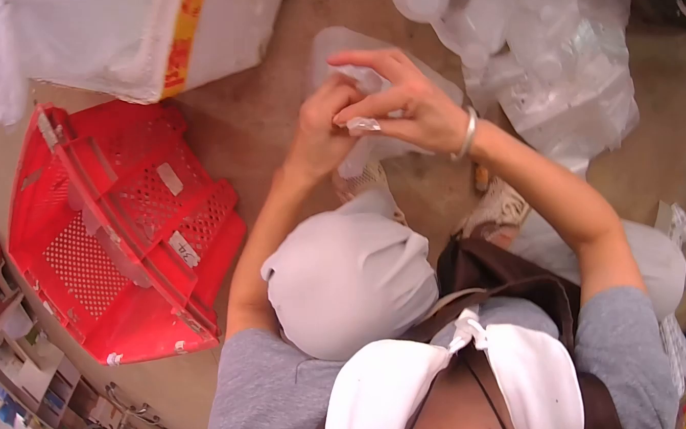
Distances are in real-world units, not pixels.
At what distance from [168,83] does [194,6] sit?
7.4cm

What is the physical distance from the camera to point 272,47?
0.477 metres

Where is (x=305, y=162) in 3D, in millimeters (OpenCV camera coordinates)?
(-38, -51, 309)

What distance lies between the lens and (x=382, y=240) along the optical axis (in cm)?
24.6

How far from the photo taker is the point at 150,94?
0.238 metres

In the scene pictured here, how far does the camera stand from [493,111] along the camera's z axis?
50.0 cm

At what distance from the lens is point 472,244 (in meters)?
0.368

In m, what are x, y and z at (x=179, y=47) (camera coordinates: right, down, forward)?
(-0.151, -0.143, 0.223)

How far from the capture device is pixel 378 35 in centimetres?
44.2

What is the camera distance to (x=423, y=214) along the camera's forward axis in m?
0.618

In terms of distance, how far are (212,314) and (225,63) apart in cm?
35.6

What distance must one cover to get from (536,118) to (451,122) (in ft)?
1.121

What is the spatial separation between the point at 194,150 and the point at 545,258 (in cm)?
65.5

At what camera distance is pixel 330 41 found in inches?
15.68

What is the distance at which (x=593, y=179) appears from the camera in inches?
20.72

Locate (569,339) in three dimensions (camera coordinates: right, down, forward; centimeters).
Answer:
(18.8, 11.2, 20.1)

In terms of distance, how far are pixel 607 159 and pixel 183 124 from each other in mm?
907

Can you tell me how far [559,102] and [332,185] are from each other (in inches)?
17.83
